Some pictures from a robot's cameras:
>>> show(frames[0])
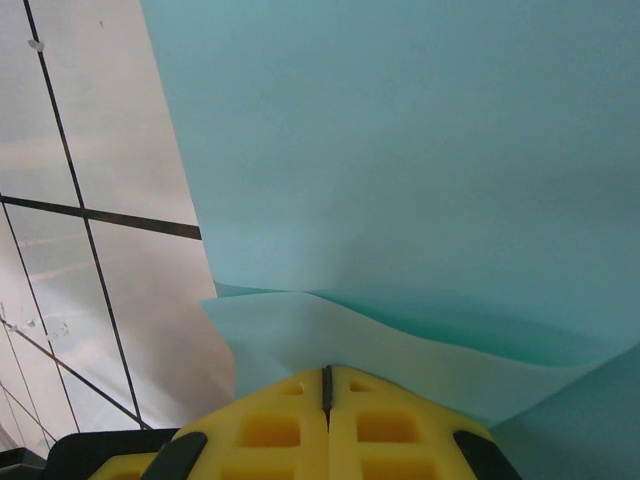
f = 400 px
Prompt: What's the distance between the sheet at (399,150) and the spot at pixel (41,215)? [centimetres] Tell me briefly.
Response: Roughly 18.2 centimeters in a straight line.

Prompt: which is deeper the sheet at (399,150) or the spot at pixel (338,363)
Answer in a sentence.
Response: The spot at pixel (338,363) sits farther back.

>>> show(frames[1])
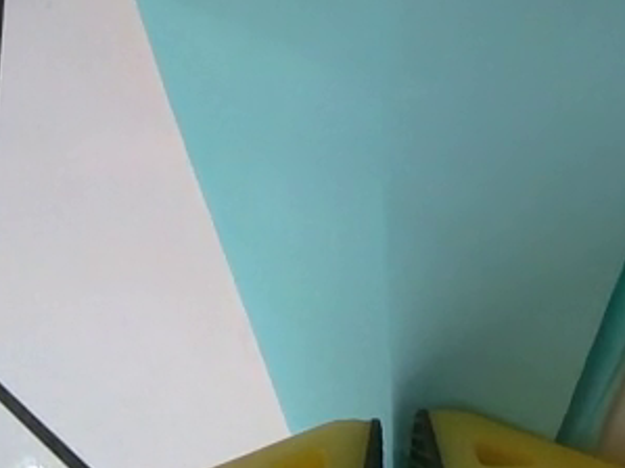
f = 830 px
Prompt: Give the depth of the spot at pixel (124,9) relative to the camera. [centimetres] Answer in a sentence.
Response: The spot at pixel (124,9) sits about 11.8 centimeters away.

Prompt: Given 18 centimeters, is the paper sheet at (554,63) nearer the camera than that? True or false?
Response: True.

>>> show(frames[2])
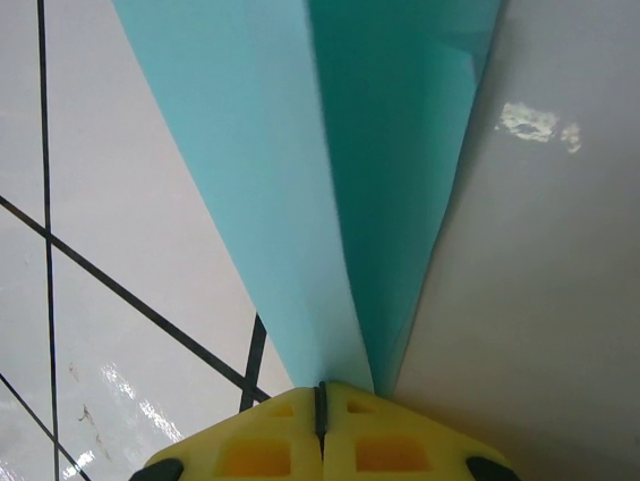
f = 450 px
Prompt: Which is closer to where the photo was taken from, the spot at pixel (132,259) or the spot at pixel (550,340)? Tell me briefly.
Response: Going with the spot at pixel (550,340).

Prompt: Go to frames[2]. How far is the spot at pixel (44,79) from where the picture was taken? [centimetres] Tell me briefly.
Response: Approximately 13.6 centimeters.

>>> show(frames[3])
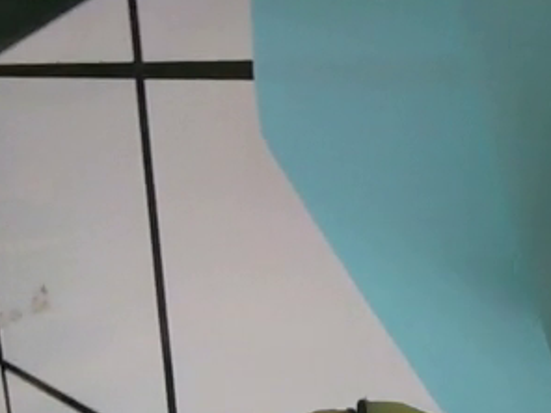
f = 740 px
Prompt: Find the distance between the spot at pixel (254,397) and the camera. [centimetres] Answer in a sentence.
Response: Its depth is about 16.5 centimeters.

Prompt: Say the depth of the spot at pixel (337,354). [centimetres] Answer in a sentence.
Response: It's roughly 14.3 centimeters from the lens.

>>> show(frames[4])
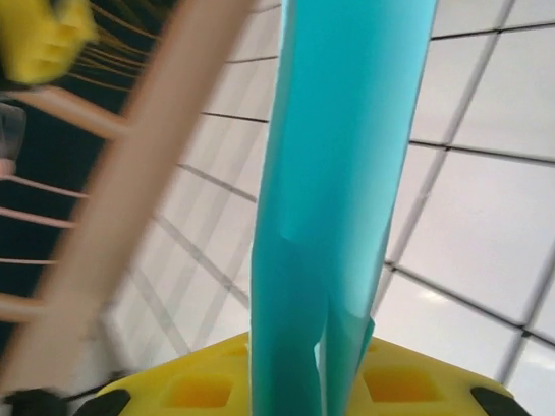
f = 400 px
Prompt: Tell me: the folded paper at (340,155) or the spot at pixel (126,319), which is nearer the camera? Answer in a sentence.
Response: That would be the folded paper at (340,155).

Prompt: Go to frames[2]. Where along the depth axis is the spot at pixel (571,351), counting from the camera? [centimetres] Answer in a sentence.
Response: I'd say 6.5 centimeters.

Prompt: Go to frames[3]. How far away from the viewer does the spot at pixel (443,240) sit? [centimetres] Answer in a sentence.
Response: I'd say 12.0 centimeters.

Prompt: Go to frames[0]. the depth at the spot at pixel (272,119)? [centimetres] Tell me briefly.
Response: Close to 8.1 centimeters.

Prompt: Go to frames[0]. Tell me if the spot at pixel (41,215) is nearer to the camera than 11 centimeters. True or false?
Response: False.

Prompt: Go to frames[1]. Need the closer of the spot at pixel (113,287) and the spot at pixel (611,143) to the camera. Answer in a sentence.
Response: The nearer one is the spot at pixel (611,143).

